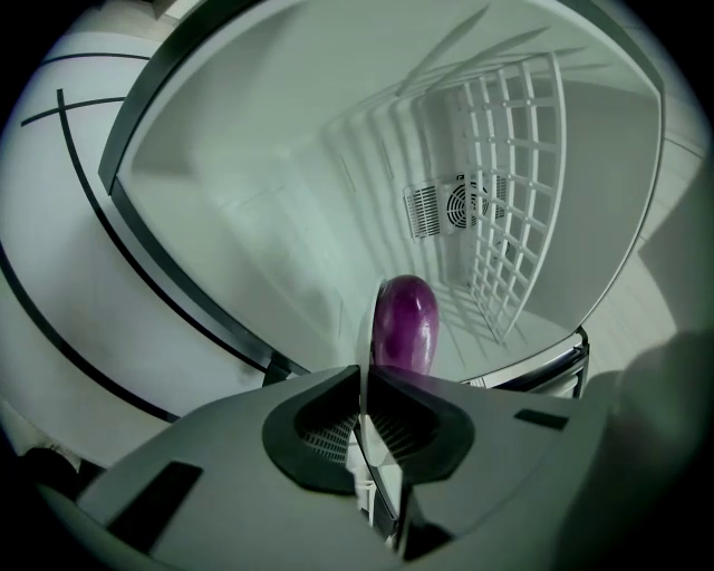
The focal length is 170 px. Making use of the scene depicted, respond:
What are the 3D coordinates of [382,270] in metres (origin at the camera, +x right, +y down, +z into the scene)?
(0.048, -0.030, 0.345)

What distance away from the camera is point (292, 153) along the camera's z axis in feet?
0.623

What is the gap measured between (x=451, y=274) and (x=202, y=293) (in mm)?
414

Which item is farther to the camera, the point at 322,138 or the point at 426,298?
the point at 322,138

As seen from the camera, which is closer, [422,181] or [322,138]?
[322,138]

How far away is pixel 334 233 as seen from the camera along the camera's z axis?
285 millimetres

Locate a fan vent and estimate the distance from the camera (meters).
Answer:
(452, 207), 0.245 meters

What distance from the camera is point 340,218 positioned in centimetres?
26.7

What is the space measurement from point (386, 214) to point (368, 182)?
0.200 feet

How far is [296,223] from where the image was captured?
0.203 m

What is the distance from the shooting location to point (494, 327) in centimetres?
24.9

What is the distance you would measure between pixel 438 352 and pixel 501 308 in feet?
0.428

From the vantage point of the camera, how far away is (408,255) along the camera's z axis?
0.324 metres

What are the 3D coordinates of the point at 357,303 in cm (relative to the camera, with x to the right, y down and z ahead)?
(-0.2, 4.4, 38.5)

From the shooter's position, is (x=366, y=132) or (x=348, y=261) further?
(x=348, y=261)

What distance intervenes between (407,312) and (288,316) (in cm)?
11.2

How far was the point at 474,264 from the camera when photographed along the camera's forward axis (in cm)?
27.1

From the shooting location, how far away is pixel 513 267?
0.536 feet
